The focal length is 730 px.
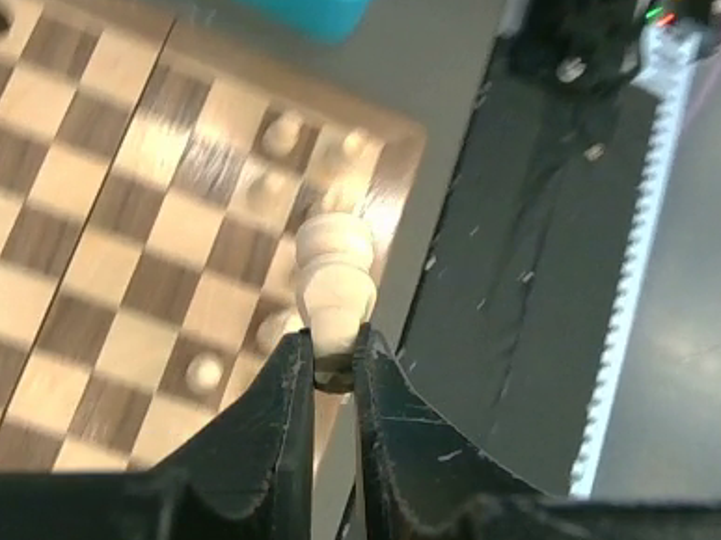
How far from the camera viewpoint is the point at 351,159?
1.236 feet

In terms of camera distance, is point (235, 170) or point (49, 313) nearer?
point (49, 313)

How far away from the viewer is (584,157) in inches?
17.30

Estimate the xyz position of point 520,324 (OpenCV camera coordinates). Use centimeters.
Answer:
(8.9, 3.1, 41.1)

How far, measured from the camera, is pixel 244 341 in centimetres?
34.8

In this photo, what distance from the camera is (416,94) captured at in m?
0.420

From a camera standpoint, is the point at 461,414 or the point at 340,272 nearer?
the point at 340,272

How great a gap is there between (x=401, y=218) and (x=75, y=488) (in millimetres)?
376

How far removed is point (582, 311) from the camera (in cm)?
42.2

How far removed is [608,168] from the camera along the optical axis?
44.3cm

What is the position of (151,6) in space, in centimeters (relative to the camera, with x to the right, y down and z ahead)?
(-11.3, -14.2, 38.4)

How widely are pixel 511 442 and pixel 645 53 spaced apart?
26.0cm

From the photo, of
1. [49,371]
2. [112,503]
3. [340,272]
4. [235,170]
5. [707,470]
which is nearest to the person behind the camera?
[112,503]

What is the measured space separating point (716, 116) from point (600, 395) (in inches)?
8.00

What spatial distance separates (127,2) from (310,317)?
277 mm

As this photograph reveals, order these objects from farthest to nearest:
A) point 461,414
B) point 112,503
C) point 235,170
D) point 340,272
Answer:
point 461,414 > point 235,170 > point 340,272 > point 112,503

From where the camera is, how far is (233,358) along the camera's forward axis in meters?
0.345

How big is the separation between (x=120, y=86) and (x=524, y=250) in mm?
236

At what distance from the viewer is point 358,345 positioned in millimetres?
135

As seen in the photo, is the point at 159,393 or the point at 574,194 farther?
the point at 574,194

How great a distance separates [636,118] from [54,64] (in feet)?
1.105

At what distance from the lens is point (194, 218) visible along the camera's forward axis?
349 mm

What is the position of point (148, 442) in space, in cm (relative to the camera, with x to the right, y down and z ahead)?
(-9.7, 7.8, 32.8)
